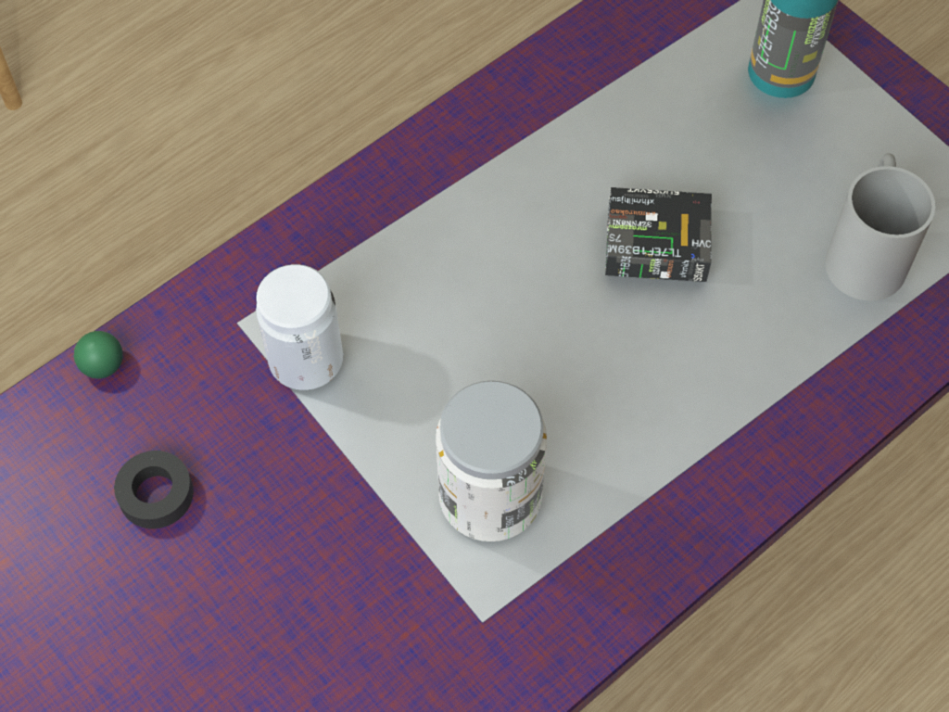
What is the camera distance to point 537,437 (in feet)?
3.757

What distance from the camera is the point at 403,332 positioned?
4.379 feet

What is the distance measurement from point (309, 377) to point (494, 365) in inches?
6.10

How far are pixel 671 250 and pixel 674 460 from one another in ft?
0.600

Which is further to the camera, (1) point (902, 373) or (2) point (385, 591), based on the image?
(1) point (902, 373)

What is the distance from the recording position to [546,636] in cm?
120.8

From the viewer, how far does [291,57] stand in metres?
2.628

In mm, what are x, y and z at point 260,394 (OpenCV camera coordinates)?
(-177, 32, 1309)

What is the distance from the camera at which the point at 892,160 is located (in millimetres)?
1316

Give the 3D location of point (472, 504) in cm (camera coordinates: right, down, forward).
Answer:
(-0.2, 11.1, 118.1)

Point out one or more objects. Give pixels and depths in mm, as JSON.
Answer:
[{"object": "box", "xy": [659, 235], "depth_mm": 1344}]

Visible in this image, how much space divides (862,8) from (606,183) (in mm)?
1445

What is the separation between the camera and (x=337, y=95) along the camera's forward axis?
259.0cm

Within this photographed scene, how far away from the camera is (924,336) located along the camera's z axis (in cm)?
133.4

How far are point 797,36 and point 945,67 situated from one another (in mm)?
1348

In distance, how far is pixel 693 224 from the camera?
1.349 metres

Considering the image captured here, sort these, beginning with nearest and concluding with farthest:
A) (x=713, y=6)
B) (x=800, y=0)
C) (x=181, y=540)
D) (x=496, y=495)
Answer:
(x=496, y=495)
(x=181, y=540)
(x=800, y=0)
(x=713, y=6)

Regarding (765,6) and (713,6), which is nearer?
(765,6)
